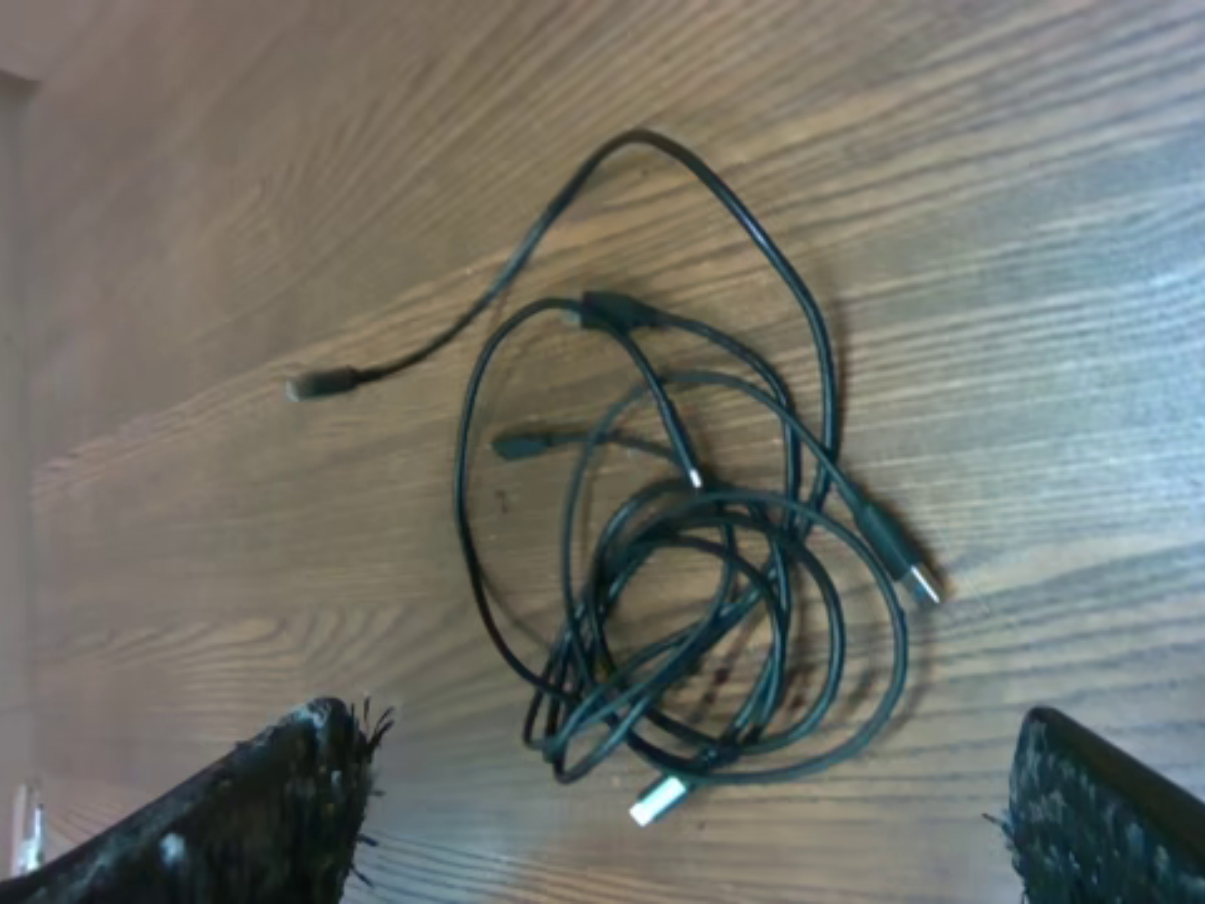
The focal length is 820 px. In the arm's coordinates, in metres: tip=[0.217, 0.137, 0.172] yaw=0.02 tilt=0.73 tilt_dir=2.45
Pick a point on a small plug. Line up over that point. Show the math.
Small plug: pixel (884, 531)
Spot straight below the gripper: (1044, 578)
Offset right in the image ≈ -0.049 m
Offset up in the image ≈ 0.012 m
Image right, in the arm's axes = (cos(yaw), sin(yaw)) = (cos(0.02), sin(0.02)) = (1.000, 0.020)
Image up, in the arm's axes = (-sin(yaw), cos(yaw)) = (-0.020, 1.000)
Move = offset right × image right + offset up × image up = -0.049 × (1.000, 0.020) + 0.012 × (-0.020, 1.000) = (-0.049, 0.011) m
Target = tip + move = (0.217, 0.137) + (-0.049, 0.011) = (0.168, 0.148) m
Length of the move = √((-0.049)² + 0.011²) = 0.050 m
Lined up to begin with (within 0.02 m)? 0.050 ≥ 0.02, so no
